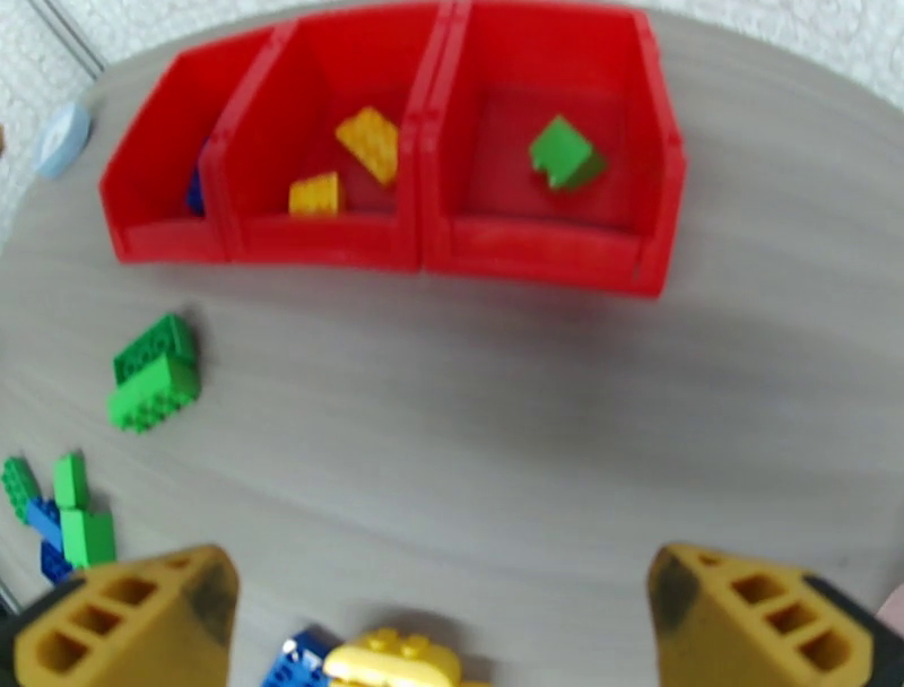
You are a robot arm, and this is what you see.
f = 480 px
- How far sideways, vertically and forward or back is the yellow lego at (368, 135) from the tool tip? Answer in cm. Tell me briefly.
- The move is 5.5 centimeters to the left, 7.7 centimeters up and 26.1 centimeters forward.
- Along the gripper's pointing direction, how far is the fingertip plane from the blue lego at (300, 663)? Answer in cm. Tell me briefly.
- Roughly 3.8 centimeters.
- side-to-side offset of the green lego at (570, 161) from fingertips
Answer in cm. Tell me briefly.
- 6.5 centimeters to the right, roughly.
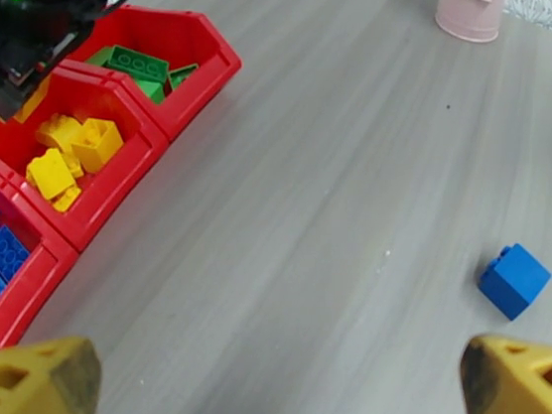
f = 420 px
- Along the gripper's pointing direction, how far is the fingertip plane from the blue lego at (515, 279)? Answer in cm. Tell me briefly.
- Roughly 11.6 centimeters.
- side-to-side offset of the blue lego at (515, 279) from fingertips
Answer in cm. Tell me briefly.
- 16.4 centimeters to the right, roughly.
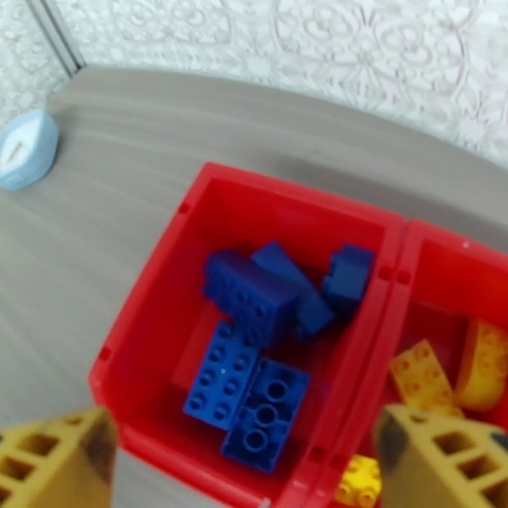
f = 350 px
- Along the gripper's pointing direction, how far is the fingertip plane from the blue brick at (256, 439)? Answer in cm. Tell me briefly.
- Roughly 5.7 centimeters.
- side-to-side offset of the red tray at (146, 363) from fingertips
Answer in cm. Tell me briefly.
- 6.3 centimeters to the left, roughly.
